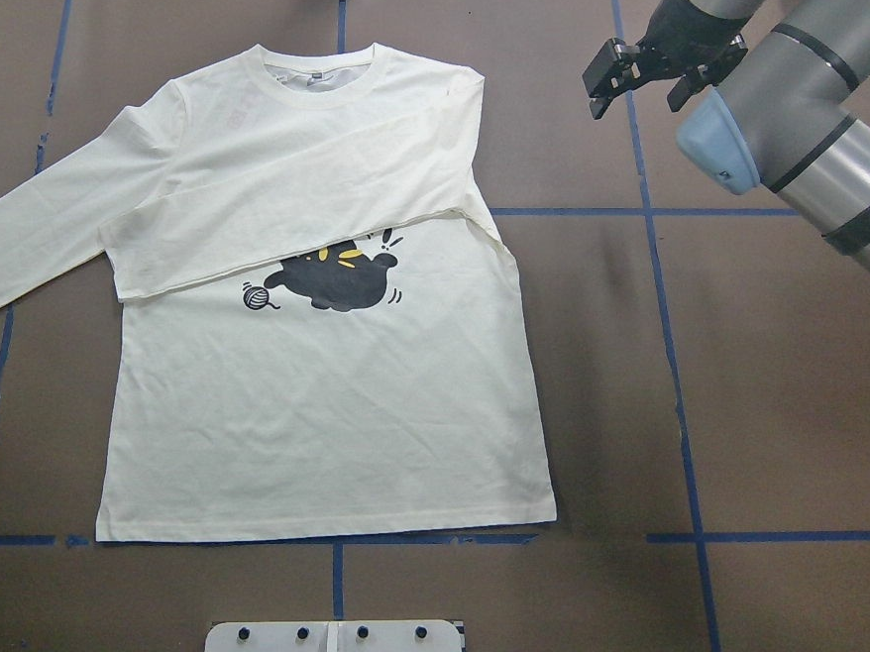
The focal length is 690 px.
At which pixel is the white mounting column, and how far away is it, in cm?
(392, 635), 71.1 cm
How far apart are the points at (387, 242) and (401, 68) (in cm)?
26.9
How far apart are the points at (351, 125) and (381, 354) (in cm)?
32.0
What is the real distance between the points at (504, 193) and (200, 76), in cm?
45.1
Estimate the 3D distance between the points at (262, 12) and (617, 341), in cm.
68.0
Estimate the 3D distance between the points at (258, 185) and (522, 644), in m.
0.62
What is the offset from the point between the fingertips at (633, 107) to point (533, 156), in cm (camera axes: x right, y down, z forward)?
-6.9, 2.1, 16.4
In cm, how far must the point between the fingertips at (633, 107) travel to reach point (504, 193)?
19.5
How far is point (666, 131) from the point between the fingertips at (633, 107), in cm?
21.0
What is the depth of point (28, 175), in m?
0.91
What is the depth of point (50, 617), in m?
0.73
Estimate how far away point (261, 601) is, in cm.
73.4
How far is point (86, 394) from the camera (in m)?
0.81
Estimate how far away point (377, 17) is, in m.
1.01
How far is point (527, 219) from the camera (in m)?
0.90
